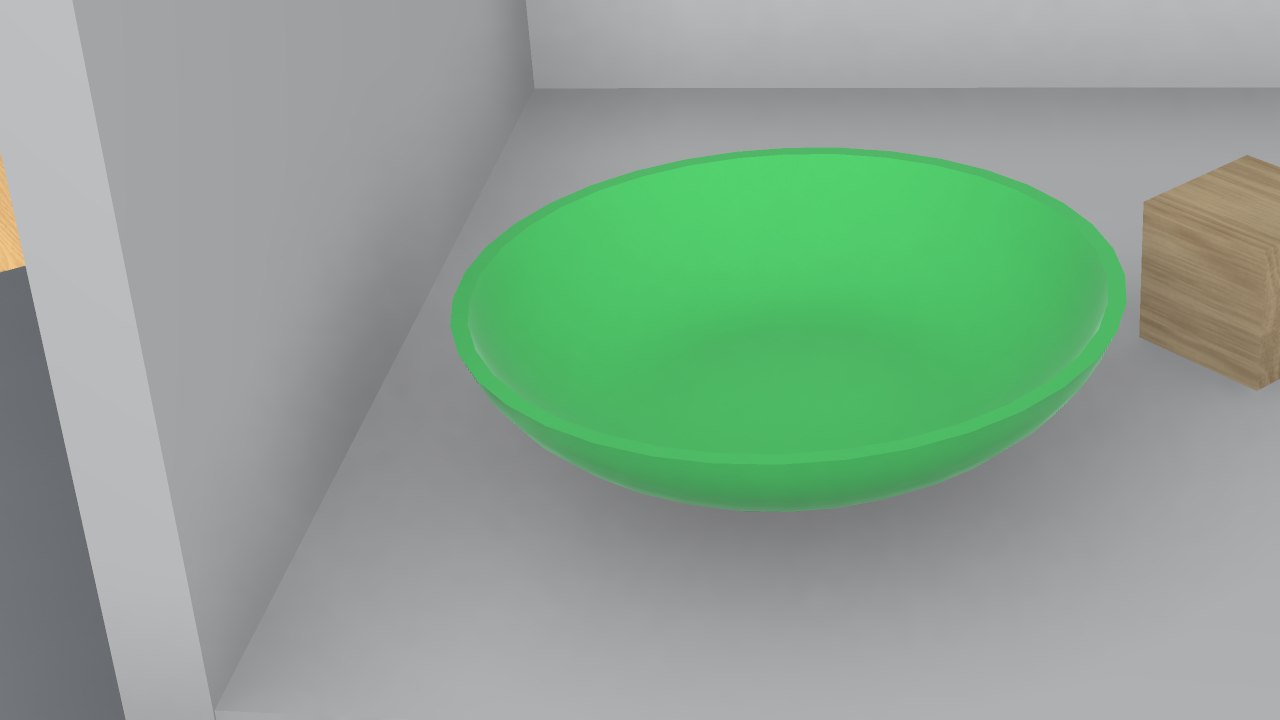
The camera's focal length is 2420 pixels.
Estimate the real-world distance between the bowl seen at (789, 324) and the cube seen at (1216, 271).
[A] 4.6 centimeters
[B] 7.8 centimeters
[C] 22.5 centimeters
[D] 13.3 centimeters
B
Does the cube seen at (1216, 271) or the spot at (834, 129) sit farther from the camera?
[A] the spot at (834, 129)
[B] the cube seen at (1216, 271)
A
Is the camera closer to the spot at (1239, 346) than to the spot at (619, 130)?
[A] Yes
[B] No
A
